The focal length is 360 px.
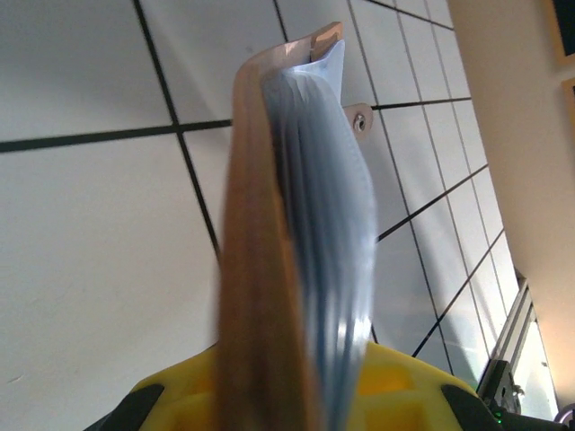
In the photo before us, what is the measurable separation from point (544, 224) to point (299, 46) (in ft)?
1.920

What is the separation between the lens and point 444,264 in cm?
35.2

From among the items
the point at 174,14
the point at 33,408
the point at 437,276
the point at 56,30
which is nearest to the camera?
the point at 33,408

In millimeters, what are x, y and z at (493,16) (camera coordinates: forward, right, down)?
(515, 304, -294)

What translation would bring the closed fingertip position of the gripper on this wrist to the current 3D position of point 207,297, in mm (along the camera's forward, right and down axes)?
(67, -37, 2)

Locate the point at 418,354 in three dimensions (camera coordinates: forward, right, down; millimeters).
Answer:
(287, 108, 111)

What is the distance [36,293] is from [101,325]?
2.4 centimetres

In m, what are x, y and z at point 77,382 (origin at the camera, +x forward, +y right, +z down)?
(0.120, -0.071, 0.056)

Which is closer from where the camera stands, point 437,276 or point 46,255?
point 46,255

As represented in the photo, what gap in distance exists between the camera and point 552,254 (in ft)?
1.791

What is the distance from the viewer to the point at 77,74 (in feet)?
0.446

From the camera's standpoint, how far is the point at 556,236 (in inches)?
21.13

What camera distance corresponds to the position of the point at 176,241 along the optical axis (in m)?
0.155

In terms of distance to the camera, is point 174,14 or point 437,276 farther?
point 437,276

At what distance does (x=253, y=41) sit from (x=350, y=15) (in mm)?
131

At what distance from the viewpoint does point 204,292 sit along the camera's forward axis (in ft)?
0.525

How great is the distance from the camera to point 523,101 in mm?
519

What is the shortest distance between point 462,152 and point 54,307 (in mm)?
459

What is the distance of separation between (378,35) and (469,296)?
28.7 cm

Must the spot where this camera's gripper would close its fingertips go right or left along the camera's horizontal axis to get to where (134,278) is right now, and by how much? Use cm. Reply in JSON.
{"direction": "left", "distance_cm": 6.1}

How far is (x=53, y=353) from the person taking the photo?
0.383 ft

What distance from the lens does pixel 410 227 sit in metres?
0.312

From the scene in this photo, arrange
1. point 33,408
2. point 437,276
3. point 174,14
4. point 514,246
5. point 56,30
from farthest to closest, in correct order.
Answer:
1. point 514,246
2. point 437,276
3. point 174,14
4. point 56,30
5. point 33,408

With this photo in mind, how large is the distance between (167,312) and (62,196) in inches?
2.35

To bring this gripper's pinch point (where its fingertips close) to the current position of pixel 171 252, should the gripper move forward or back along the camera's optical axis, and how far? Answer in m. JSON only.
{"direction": "forward", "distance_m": 0.058}

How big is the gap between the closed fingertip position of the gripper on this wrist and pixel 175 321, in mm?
73

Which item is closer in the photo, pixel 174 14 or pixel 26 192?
pixel 26 192
